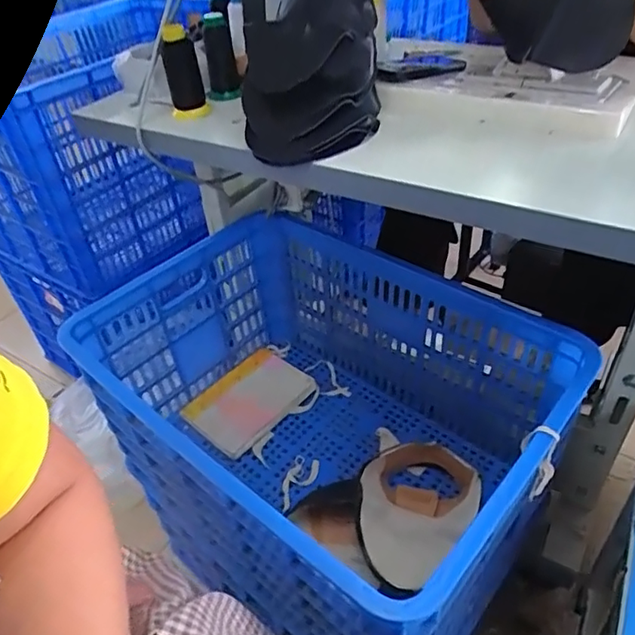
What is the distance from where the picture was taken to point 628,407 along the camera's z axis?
0.786 meters

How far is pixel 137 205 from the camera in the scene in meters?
1.189

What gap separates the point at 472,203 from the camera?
59.4 centimetres

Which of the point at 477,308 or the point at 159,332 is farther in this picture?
the point at 159,332

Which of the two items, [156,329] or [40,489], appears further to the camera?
[156,329]

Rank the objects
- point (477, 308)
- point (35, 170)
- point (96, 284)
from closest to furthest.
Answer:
point (477, 308), point (35, 170), point (96, 284)

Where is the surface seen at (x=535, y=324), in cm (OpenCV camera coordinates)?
(26.7, 0.9, 67.3)

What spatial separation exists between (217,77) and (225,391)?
0.543 m

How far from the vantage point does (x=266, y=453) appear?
91.4 cm

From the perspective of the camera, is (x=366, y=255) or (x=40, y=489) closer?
(x=40, y=489)

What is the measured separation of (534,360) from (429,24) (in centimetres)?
145.8

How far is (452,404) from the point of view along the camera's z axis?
0.887 metres

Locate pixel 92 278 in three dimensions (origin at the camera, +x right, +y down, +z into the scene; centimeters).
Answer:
(-44.8, -7.7, 109.1)

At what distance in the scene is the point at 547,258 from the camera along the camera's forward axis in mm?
1288

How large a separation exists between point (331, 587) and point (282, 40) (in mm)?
767

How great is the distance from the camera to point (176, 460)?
65.3cm

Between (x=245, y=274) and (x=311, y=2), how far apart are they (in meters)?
0.439

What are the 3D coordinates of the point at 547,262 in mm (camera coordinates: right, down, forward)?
(548, -131, 1308)

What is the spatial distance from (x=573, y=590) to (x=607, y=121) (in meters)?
0.776

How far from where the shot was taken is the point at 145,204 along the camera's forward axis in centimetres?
120.3

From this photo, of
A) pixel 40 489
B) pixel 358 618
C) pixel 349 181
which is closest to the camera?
pixel 40 489

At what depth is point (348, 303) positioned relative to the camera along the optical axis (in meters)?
0.914

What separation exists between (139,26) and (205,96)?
0.813 metres
